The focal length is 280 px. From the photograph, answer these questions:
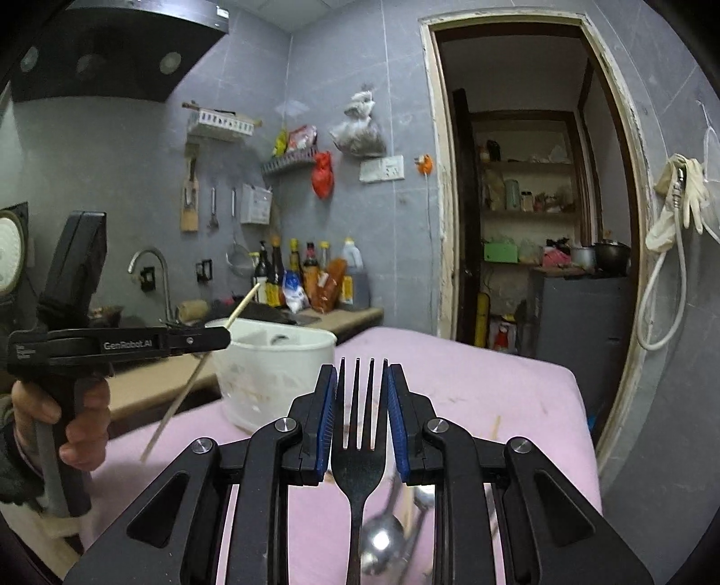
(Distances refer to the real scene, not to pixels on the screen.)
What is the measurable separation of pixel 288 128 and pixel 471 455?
1.415m

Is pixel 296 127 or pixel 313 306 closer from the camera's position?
pixel 313 306

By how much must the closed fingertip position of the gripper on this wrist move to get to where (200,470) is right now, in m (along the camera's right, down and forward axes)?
(-0.043, 0.009, -0.075)

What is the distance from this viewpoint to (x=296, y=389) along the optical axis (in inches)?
9.96

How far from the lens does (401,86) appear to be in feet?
2.638

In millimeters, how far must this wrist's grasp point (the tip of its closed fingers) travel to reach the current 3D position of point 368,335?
518

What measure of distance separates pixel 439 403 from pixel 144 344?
35.7 centimetres

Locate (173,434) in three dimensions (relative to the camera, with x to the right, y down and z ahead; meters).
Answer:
(-0.232, 0.169, 0.263)

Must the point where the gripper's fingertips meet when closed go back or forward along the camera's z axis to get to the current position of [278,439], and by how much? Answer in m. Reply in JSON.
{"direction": "back", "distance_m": 0.058}

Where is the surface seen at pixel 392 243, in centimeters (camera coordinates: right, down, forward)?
(12.3, -19.8, 94.5)

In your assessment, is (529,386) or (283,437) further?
(529,386)

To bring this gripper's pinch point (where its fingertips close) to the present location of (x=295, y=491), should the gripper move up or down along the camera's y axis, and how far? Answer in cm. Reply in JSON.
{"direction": "down", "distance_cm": 14.0}

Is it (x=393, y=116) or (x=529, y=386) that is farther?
(x=393, y=116)

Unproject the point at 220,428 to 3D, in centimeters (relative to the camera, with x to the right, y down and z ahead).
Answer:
(-17.4, 16.4, 29.6)

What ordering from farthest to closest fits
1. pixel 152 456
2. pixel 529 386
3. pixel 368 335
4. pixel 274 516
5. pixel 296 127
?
pixel 296 127 > pixel 368 335 > pixel 529 386 > pixel 152 456 > pixel 274 516

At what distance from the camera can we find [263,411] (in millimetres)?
272

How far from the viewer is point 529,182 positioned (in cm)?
167.2

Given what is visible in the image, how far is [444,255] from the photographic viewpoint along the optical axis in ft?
2.834

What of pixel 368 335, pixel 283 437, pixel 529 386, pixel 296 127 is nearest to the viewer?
pixel 283 437

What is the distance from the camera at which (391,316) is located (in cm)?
99.3

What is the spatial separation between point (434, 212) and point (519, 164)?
141.9cm

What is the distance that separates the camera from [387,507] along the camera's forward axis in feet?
0.627

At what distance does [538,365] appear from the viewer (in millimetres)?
443

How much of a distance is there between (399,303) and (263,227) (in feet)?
2.201

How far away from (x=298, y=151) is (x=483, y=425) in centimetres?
107.2

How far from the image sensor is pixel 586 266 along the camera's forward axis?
1018 mm

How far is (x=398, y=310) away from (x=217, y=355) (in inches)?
29.53
